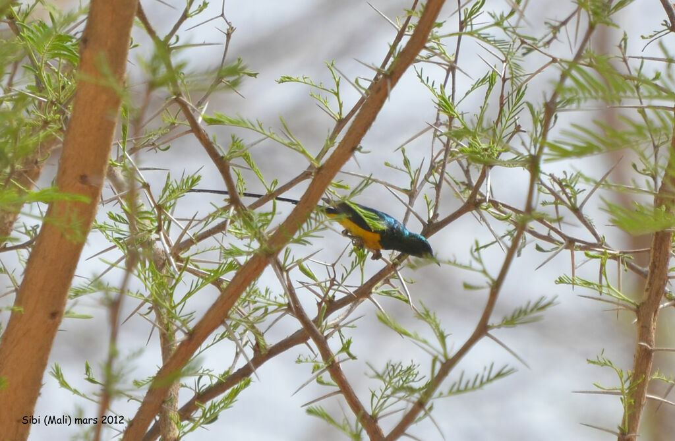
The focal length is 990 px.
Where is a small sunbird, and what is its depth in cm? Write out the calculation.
Position in the image: (364, 227)
Endpoints: (188, 190), (431, 249)
Size in pixels = √((431 − 188)² + (249 − 190)²) = 250 px
True size ≈ 15.3 cm
Distance = focal length × true size ÷ size in pixels = 990 × 15.3 ÷ 250 = 60.6 cm
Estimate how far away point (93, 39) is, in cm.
40.4
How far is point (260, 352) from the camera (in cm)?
50.7
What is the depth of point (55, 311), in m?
0.424
